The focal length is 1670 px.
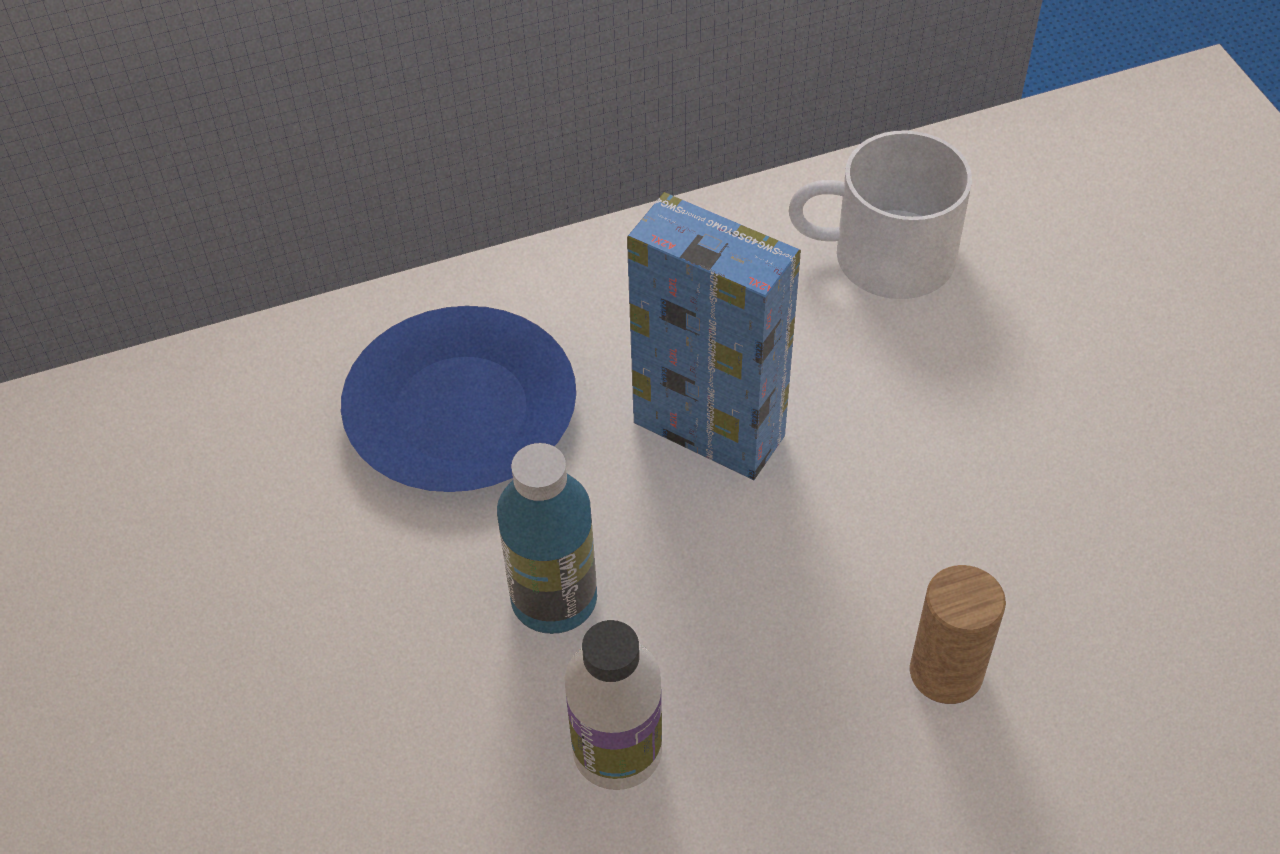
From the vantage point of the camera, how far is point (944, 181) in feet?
3.86

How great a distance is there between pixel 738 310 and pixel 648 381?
0.404ft

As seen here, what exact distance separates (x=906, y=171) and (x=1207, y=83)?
290 millimetres

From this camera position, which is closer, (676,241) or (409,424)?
(676,241)

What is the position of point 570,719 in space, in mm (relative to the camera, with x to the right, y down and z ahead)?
(-38, 161, 921)

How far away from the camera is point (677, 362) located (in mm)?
1033

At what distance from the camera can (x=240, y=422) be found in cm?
112.1

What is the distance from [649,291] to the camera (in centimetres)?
99.5

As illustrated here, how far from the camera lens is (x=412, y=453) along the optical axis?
1.09 meters

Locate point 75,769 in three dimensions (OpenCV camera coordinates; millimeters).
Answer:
(-328, 199, 971)

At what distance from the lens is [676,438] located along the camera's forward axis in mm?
1098

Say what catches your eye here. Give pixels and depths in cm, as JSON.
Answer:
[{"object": "box", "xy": [711, 333], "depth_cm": 99.2}]

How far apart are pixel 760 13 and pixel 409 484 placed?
0.64 meters

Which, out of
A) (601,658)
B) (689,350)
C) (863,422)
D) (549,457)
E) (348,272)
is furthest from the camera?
(348,272)

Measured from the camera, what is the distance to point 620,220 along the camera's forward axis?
48.25 inches

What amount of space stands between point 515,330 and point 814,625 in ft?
0.97

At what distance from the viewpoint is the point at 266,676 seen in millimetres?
1005

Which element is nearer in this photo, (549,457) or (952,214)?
(549,457)
